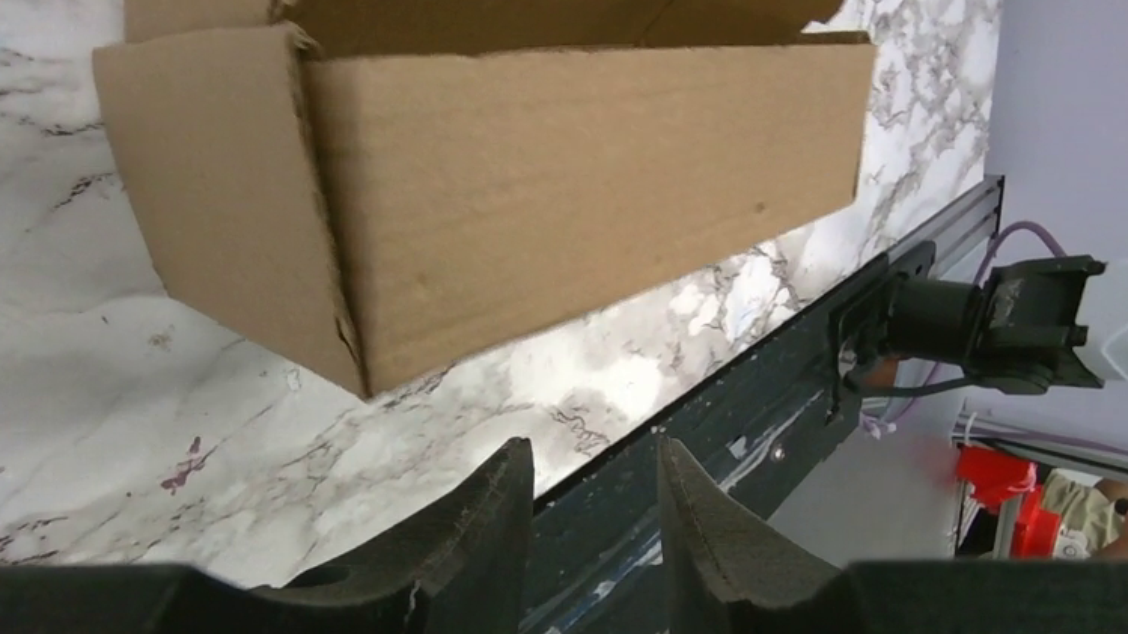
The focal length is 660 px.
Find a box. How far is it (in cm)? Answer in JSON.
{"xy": [425, 170], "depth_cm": 9.2}
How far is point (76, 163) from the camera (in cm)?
13.5
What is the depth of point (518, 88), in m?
0.100
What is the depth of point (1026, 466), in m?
0.767
